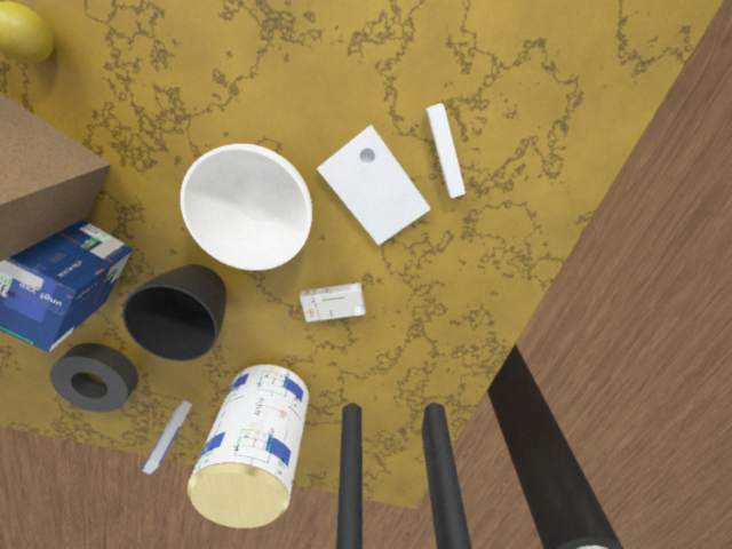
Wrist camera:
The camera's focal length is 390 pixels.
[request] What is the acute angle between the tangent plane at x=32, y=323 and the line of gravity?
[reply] About 90 degrees
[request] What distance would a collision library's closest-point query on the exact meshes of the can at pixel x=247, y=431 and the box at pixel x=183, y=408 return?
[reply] About 4.6 centimeters
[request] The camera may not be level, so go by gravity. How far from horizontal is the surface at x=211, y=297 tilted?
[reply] About 83 degrees
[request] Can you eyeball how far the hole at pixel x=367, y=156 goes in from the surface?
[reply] About 0.7 centimeters
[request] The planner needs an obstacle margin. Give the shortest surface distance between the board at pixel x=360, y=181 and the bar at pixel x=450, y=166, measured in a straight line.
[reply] About 1.7 centimeters
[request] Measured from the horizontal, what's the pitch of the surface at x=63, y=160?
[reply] About 90 degrees
